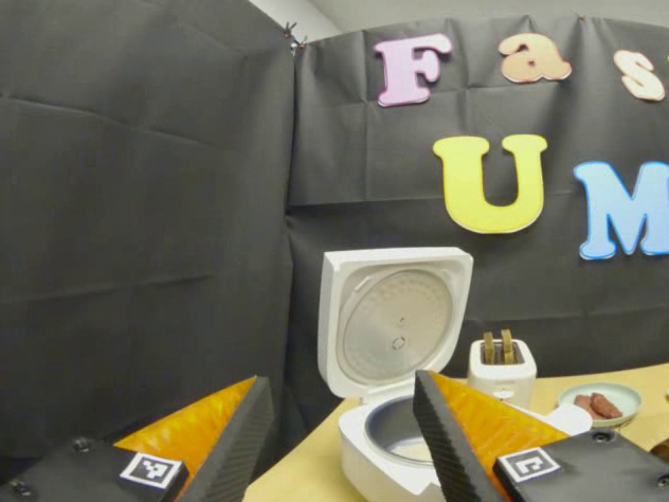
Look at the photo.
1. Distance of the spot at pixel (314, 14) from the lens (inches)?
Roughly 94.1 in
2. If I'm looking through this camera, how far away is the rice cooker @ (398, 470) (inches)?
Roughly 12.8 in
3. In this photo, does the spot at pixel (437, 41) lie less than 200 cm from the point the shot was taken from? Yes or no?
Yes
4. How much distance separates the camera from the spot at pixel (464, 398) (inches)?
Roughly 4.4 in
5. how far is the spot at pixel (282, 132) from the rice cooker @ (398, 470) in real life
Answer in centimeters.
Roughly 123.5 cm
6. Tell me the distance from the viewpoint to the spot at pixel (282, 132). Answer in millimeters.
Roughly 1208 mm
